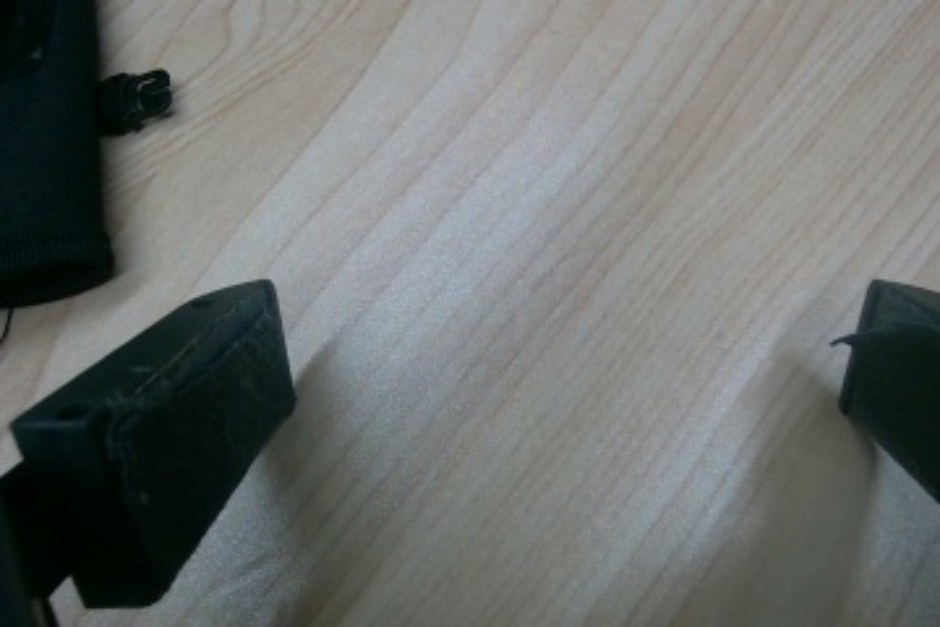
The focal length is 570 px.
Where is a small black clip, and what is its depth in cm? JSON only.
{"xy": [134, 95], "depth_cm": 11.5}
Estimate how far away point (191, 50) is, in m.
0.125
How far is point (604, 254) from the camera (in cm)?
10.6
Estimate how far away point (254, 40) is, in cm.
12.6
